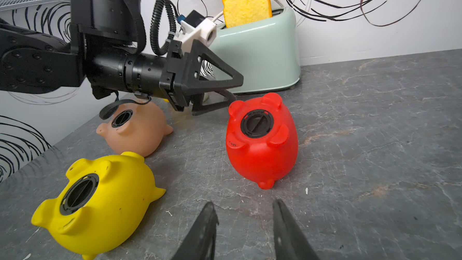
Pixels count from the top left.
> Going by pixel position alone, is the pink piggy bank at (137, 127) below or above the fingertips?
above
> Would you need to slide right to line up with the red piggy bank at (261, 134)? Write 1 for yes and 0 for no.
1
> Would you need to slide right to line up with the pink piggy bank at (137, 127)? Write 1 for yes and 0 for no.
0
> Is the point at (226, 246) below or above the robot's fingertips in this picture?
below
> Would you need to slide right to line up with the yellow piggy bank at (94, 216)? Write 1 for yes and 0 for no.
0
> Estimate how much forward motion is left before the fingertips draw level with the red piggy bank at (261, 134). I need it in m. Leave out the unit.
0.115
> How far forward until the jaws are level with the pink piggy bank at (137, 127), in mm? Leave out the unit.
218
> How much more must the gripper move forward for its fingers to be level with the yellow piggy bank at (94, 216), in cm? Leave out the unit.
6.0
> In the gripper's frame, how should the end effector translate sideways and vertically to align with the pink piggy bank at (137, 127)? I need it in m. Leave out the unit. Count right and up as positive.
-0.204, -0.089
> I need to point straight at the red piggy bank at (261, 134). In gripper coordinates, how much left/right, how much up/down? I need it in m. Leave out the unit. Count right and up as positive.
0.021, -0.032
